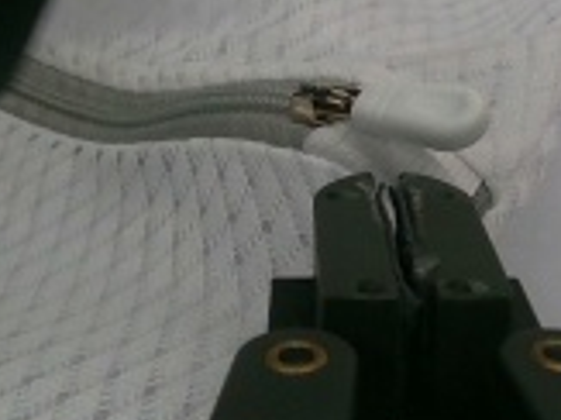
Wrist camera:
Query: What's the camera depth reading for pixel (490, 49)?
[1] 56.8 cm
[2] 30.9 cm
[3] 104.6 cm
[4] 16.8 cm
Result: 4
Query: Which of pixel (215, 321) and pixel (56, 94) is at the greater distance from the camera?
[1] pixel (215, 321)
[2] pixel (56, 94)
Result: 2
Query: how far between pixel (125, 228) and pixel (259, 235)
[1] 1.8 cm
[2] 2.9 cm
[3] 4.7 cm
[4] 7.5 cm
Result: 2
Query: Give me the depth of pixel (46, 170).
[1] 15.6 cm
[2] 33.1 cm
Result: 1
Query: What is the depth value of pixel (36, 118)?
[1] 10.1 cm
[2] 43.1 cm
[3] 16.4 cm
[4] 26.6 cm
Result: 3
Query: What's the distance from my viewpoint to pixel (259, 235)?
[1] 6.6 cm
[2] 3.4 cm
[3] 12.9 cm
Result: 3
Query: Can you tell how far pixel (125, 228) is from the camera?
[1] 38.5 cm
[2] 14.3 cm
[3] 23.5 cm
[4] 63.2 cm
Result: 2
